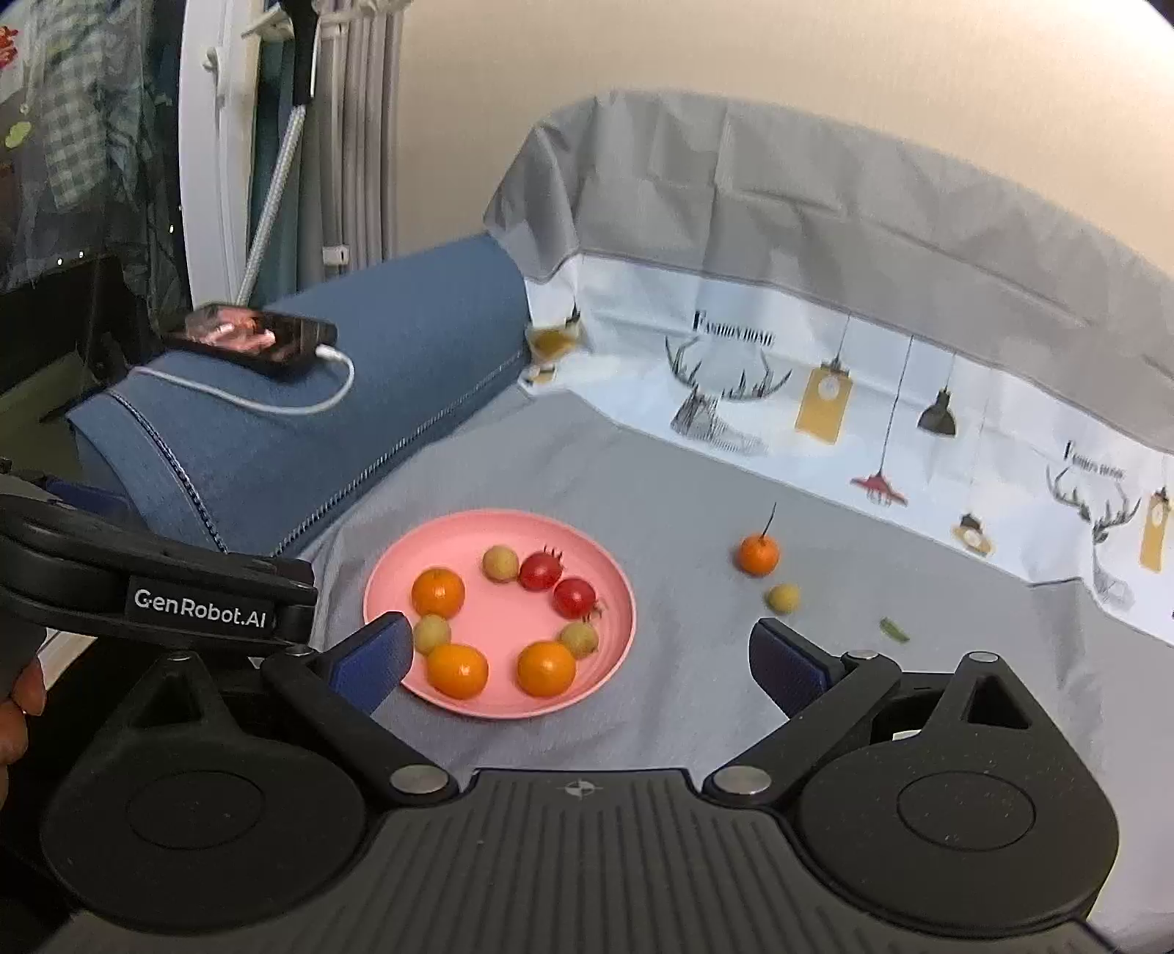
So to get the grey cloth @ 670,511 to the orange @ 544,664, are we moving it closer to the camera or farther from the camera?
closer
To place the orange @ 544,664 at the grey cloth @ 670,511, would a person move it down or up in the picture?
up
Left or right: which way does the orange @ 544,664 travel to reach the smoother yellow-green round fruit @ 780,597 in this shot?
right
Looking at this image, is the pink plate @ 499,617 placed to the right or the left of the smoother yellow-green round fruit @ 780,597?
left
Express, in the camera's frame, the shift needed to bring the grey cloth @ 670,511 to the location of the pink plate @ 499,617: left/right, up/down, forward/back.
left by 15.2 cm, down by 7.6 cm, back by 14.0 cm
If the fingers spread to 6 cm, is the orange @ 544,664 narrow enough for them? Reply YES or NO.
YES
